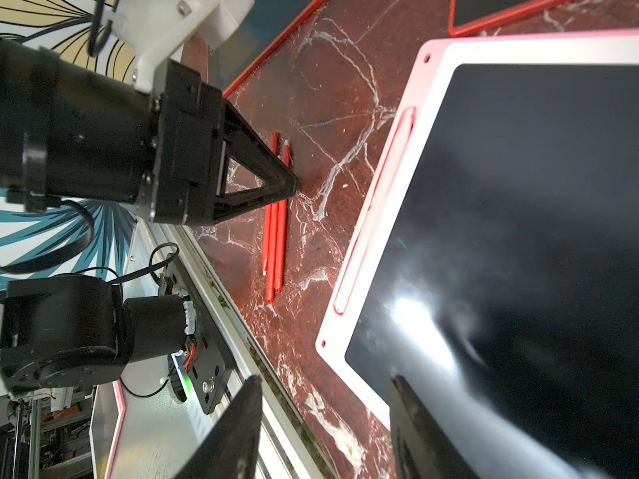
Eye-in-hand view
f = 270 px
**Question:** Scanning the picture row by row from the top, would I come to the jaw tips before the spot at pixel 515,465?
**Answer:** yes

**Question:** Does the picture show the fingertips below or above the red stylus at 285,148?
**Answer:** below

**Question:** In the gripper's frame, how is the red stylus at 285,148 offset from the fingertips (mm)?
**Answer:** 33 left, 48 up, 169 forward

